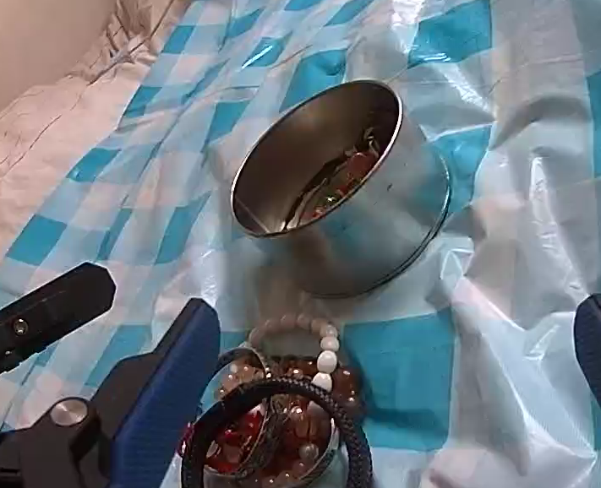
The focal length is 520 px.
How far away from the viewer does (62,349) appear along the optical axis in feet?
1.229

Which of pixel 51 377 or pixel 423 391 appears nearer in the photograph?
pixel 423 391

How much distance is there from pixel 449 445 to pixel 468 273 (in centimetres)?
7.1

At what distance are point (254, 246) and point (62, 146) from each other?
376 mm

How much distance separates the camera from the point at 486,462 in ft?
0.437

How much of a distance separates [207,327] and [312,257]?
10.6 cm

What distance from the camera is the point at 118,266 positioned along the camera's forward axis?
1.367ft

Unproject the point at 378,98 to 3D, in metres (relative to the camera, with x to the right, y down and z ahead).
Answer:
(0.037, -0.071, 0.245)

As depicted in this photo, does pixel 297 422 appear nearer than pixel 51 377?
Yes

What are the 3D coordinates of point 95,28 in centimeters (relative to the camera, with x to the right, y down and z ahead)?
(-42.9, -41.0, 92.7)

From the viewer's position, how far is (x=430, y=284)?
0.204 metres

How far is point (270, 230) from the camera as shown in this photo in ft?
0.896

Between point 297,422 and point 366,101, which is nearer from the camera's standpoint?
point 297,422

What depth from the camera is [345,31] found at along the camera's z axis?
1.263 ft

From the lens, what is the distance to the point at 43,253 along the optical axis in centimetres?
45.0

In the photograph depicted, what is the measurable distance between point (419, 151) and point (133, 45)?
2.241ft

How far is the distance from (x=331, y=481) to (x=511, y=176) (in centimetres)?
14.3

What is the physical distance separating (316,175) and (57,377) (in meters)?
0.252

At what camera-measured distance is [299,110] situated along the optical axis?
0.272 meters

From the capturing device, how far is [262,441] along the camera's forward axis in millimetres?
192

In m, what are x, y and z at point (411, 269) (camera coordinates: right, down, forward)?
(0.047, 0.011, 0.219)

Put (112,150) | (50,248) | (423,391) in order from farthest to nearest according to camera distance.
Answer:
1. (112,150)
2. (50,248)
3. (423,391)

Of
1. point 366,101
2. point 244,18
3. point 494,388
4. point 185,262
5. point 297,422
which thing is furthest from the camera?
point 244,18
